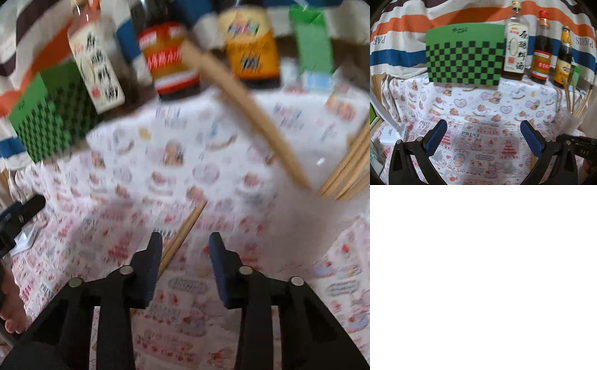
Question: does the patterned bench at pixel [480, 102] sit closer to the lens than the green board at pixel [465, 57] does
True or false?
Answer: False.

Question: Can you tell if pixel [467, 21] is more than 420 millimeters away from the camera? True or false?
Answer: False.

Question: What's the range from the camera to pixel [476, 35], in millimeters? Roughly is fine.
Answer: Roughly 139 millimeters.

Question: depth of pixel [479, 150]
(in millimeters) Roughly is fine.
Answer: Roughly 190 millimeters.

Question: Pixel [539, 35] is how far from the camera, in millimeters? Roughly is fine.
Answer: Roughly 179 millimeters.

Question: how far the green board at pixel [465, 57] from the patterned bench at pixel [480, 102]
(in millimeters) Roughly is fine.
Answer: Roughly 128 millimeters.

